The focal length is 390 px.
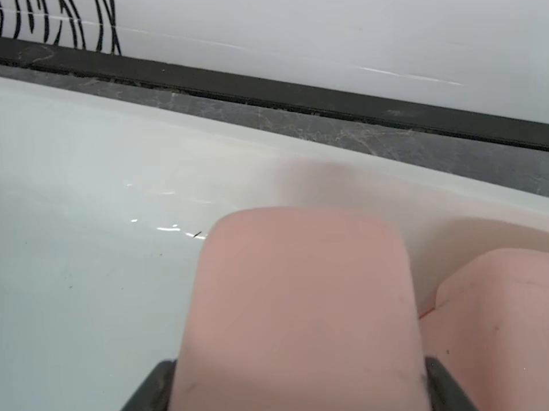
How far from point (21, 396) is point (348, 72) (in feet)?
0.819

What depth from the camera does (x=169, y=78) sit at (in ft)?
0.937

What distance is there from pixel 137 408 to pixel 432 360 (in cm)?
6.6

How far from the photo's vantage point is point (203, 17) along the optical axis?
0.853 ft

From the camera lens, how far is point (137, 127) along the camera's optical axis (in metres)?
0.161

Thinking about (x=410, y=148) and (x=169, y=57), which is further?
(x=169, y=57)

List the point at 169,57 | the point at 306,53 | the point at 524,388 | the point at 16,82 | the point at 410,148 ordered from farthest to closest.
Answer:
the point at 169,57 > the point at 306,53 > the point at 410,148 > the point at 16,82 > the point at 524,388

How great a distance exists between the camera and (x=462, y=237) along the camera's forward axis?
0.157 m

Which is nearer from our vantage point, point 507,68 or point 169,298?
point 169,298

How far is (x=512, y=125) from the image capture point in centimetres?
27.1

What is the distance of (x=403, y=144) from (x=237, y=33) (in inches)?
5.35

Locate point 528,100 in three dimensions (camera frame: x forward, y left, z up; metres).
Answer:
(0.262, -0.184, 0.071)

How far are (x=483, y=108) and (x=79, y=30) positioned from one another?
30.9 cm

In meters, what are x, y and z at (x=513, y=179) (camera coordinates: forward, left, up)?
(0.233, -0.150, 0.016)

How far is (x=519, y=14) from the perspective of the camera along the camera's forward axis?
215mm

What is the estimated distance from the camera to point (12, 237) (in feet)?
0.674

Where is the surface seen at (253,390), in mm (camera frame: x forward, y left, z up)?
(75, 4, -31)

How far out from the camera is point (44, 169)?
194 mm

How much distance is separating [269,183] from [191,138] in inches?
1.45

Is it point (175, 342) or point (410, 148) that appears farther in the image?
point (410, 148)

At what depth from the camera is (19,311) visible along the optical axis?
0.193 metres

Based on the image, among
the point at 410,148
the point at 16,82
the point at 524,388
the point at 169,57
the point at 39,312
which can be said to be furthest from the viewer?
the point at 169,57

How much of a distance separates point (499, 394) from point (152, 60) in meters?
0.289
